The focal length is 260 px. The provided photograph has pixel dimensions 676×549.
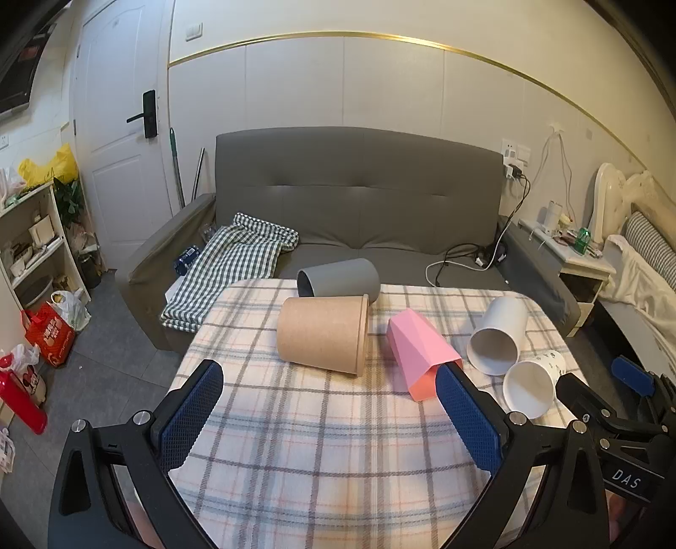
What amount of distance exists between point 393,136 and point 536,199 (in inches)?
31.84

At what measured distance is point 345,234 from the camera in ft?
3.175

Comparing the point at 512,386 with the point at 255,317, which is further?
the point at 255,317

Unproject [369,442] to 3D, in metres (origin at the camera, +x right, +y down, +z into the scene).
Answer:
(0.039, 0.147, 0.216)

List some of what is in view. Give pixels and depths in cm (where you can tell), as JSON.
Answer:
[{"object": "pink faceted cup", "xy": [421, 353], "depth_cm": 23.9}, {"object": "grey sofa", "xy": [359, 203], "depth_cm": 91.2}, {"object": "shelf", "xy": [30, 245]}, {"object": "grey cup", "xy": [342, 277], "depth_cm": 33.2}, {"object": "plaid-covered table", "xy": [317, 444], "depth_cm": 21.5}, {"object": "plain white cup", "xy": [499, 334]}]

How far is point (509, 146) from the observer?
80.1 centimetres

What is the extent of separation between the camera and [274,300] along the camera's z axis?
0.391 m

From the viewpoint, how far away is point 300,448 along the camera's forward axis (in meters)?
0.210

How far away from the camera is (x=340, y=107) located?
2.710 feet

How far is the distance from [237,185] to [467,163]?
894mm

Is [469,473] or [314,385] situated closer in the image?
[469,473]

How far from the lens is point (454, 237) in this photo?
92.6cm

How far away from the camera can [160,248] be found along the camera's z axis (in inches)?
27.61

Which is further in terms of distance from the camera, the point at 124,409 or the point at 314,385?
the point at 124,409

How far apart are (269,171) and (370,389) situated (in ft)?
2.864

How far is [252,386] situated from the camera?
26.5 cm

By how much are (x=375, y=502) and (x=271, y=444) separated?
11.1 centimetres

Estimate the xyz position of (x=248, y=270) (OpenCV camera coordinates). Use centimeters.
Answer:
(-23.8, -5.4, 74.4)
